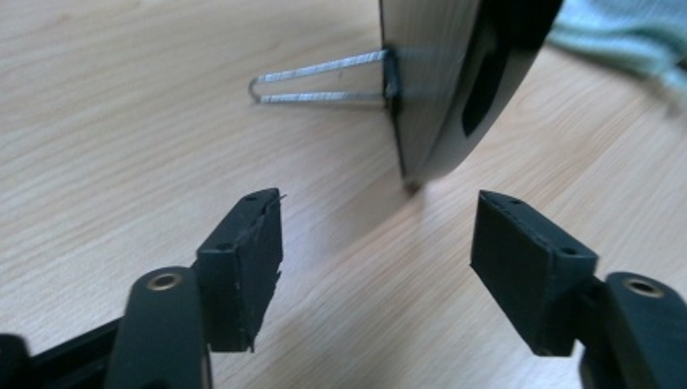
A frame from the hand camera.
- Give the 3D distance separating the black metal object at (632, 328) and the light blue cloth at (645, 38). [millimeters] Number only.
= 259
